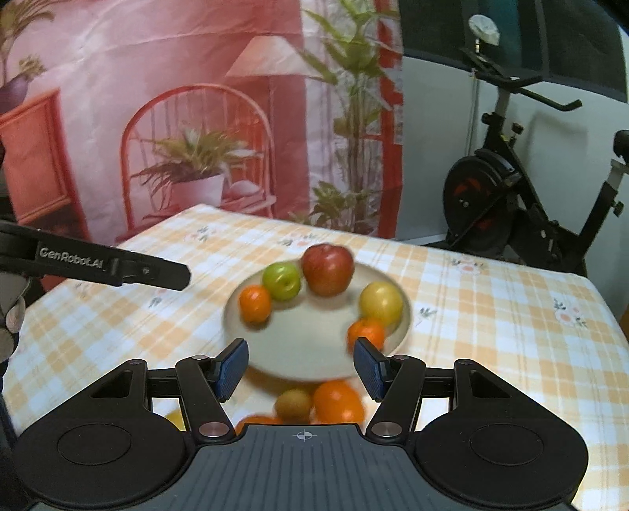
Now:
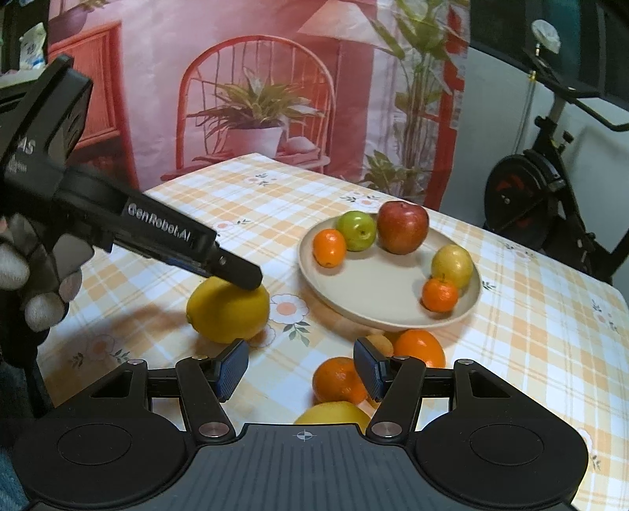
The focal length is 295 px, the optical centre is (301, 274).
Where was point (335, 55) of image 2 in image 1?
[266, 93]
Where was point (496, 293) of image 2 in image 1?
[437, 318]
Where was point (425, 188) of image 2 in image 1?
[378, 209]
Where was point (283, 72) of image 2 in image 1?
[217, 119]
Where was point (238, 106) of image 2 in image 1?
[178, 160]
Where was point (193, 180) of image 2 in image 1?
[140, 243]
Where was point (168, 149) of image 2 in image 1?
[118, 211]
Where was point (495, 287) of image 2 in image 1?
[436, 313]
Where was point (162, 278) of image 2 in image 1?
[110, 349]
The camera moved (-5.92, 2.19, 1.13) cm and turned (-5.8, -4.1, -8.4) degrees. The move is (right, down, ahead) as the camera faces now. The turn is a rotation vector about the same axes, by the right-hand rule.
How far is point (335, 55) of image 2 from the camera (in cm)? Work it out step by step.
Same point in image 1: (266, 93)
Lens distortion: too large to triangulate
Depth by eye ~ 60.4 cm
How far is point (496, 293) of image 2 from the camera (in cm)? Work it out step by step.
Same point in image 1: (437, 318)
Lens distortion: too large to triangulate
Depth by eye ~ 28.7 cm
